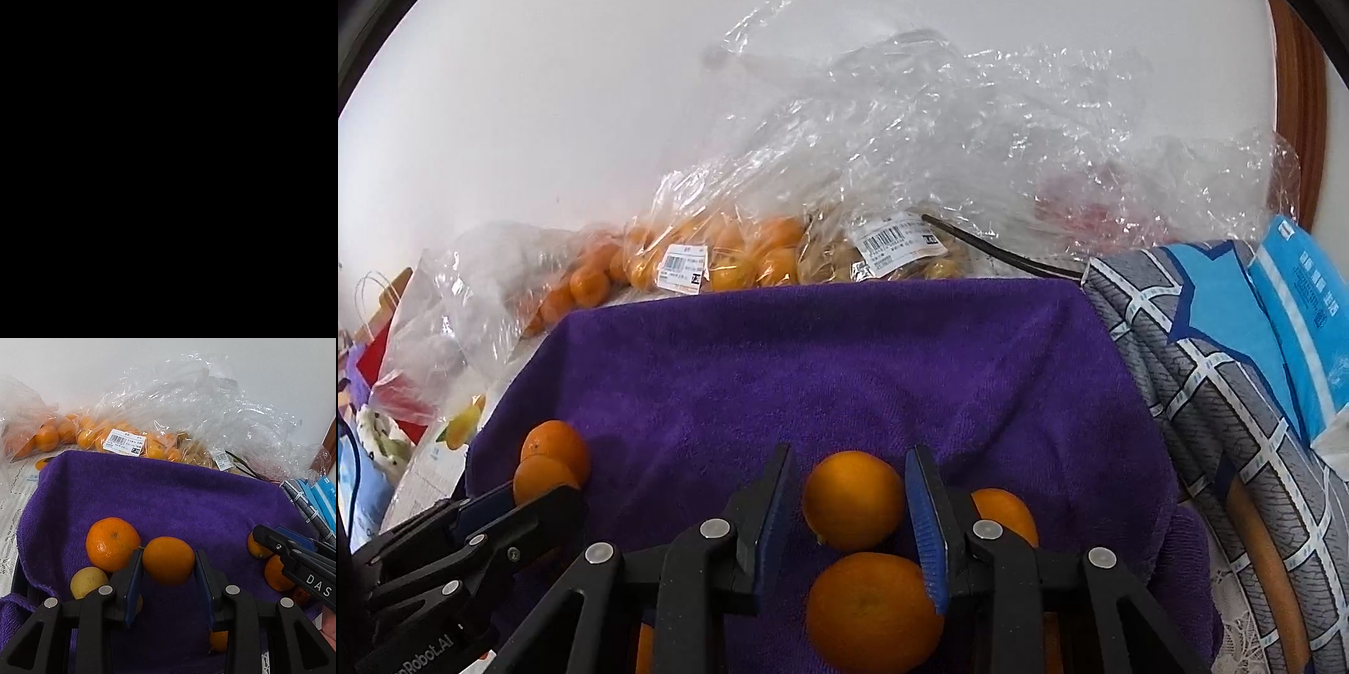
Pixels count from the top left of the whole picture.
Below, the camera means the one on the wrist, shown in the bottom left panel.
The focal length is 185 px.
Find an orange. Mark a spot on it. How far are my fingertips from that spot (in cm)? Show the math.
Where the fingertips would meet: pixel (167, 556), depth ~ 13.1 cm
Orange: pixel (168, 560), depth ~ 10.4 cm
Ahead = object depth - fingertip depth = 10.4 - 13.1 = -2.7 cm
Right of the fingertips ~ 0.1 cm
Down from the fingertips ~ -0.5 cm
Straight-line distance = sqrt(ahead**2 + right**2 + down**2) = sqrt((-2.7)**2 + 0.1**2 + (-0.5)**2) = 2.7 cm
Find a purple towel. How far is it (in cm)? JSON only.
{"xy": [165, 498], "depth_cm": 21.7}
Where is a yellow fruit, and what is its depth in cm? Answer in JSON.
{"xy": [88, 582], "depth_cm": 10.1}
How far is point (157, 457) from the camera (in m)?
0.255
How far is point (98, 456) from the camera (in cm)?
18.8
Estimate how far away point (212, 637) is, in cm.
10.4
